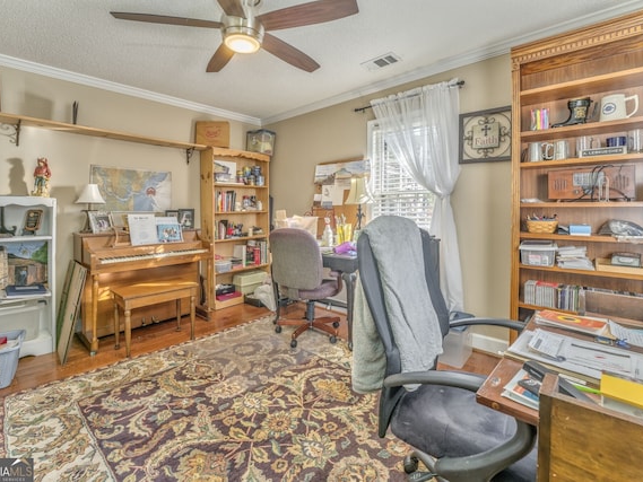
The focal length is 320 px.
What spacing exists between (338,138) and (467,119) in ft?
4.64

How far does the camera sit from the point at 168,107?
3664mm

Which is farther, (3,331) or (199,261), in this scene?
(199,261)

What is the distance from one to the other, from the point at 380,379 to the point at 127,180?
3336 mm

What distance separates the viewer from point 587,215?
2219mm

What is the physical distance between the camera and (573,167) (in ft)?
7.30

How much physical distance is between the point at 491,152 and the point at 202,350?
114 inches

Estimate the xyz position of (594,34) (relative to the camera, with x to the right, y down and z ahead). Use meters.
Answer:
(1.66, -1.25, 1.92)

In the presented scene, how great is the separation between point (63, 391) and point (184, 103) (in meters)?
3.08

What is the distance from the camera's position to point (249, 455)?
156cm

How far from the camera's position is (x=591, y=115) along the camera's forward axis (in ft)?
7.07

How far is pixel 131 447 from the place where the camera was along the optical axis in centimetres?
161

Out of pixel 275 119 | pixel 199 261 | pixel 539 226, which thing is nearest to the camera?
pixel 539 226

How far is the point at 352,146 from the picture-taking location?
3.51m

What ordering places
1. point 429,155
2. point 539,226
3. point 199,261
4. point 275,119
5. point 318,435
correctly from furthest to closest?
point 275,119 → point 199,261 → point 429,155 → point 539,226 → point 318,435

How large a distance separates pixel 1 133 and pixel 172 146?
140 centimetres

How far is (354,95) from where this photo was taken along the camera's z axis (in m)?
3.43

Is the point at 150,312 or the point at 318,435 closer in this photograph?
the point at 318,435

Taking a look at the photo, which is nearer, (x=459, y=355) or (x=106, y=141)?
(x=459, y=355)

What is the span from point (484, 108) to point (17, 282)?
13.6ft

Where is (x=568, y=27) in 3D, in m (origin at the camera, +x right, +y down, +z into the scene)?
(1.72, -1.48, 2.20)

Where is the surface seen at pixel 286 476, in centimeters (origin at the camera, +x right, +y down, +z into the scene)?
(-16, 106, 143)

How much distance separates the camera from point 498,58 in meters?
2.52
